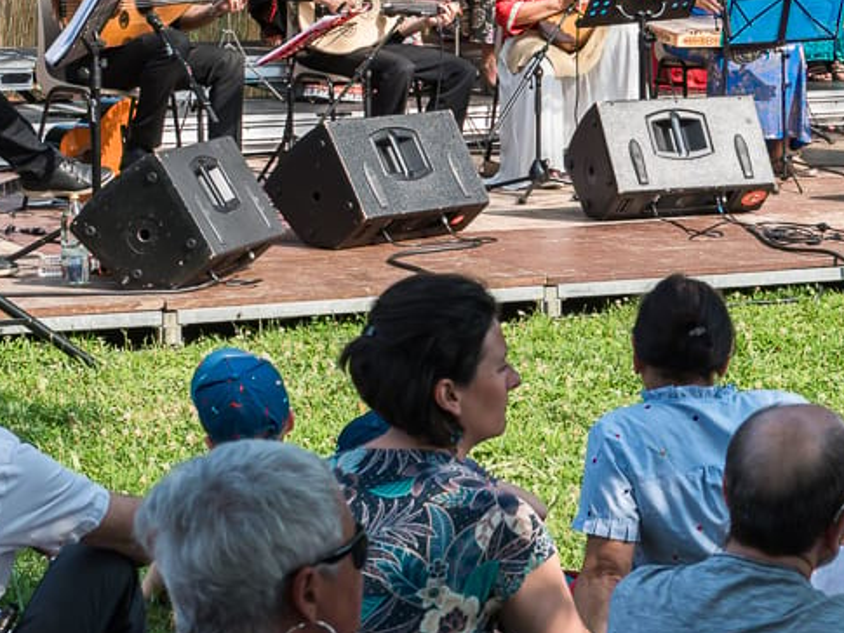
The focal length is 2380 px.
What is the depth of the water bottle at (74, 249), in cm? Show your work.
Endpoints: (67, 201), (80, 285)
Physical span ≈ 30.2 cm
Span in the image = √((80 − 67)² + (285 − 201)²) = 85 px
Depth = focal length × physical span ÷ span in the image = 2380 × 30.2 ÷ 85 = 845.6 cm
